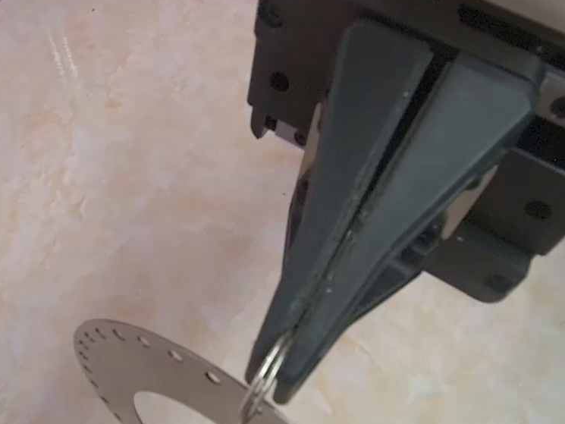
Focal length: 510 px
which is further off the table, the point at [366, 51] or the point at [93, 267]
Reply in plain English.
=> Of the point at [366, 51] and the point at [93, 267], the point at [366, 51] is higher.
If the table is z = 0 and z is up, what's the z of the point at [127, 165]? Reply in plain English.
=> The point at [127, 165] is 0.0 inches above the table.
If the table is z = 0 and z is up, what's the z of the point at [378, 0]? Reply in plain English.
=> The point at [378, 0] is 10.1 inches above the table.
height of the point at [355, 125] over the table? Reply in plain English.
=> Relative to the table, the height of the point at [355, 125] is 9.7 inches.
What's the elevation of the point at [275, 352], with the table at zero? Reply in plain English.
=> Measured up from the table, the point at [275, 352] is at 9.0 inches.
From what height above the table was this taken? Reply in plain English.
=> The lens's height over the table is 12.6 inches.
